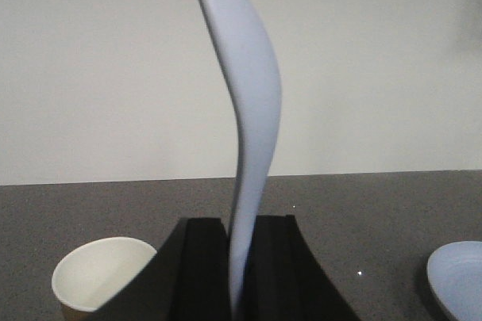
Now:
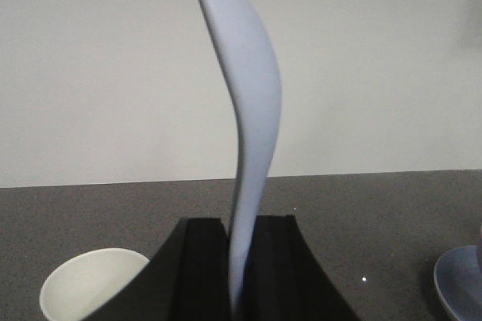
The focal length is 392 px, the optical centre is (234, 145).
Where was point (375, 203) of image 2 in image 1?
[372, 201]
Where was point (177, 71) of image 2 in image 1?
[180, 73]
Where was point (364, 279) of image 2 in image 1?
[359, 273]
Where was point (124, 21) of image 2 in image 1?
[130, 24]
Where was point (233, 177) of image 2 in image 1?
[234, 176]
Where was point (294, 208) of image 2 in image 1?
[294, 206]
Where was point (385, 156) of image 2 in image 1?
[382, 156]
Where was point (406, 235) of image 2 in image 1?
[402, 232]
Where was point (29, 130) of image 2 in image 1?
[38, 129]
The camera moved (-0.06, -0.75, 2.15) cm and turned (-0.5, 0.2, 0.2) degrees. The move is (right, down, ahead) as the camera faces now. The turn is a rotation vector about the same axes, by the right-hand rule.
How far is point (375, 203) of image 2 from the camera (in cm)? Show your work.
Match in image 1: (372, 201)
Lens distortion: small
With the camera's turn undone = (372, 201) rotated by (0.5, -0.2, -0.2) degrees = (370, 197)
Disparity in y = 197 − 203 = -6 px, too small to triangulate
Depth ≈ 70.0 cm
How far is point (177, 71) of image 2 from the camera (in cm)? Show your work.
Match in image 1: (180, 73)
Lens distortion: small
With the camera's turn undone = (180, 73) rotated by (0.5, -0.2, -0.2) degrees = (178, 70)
Disparity in x = 178 − 177 = 1 px, too small to triangulate
Depth ≈ 65.7 cm
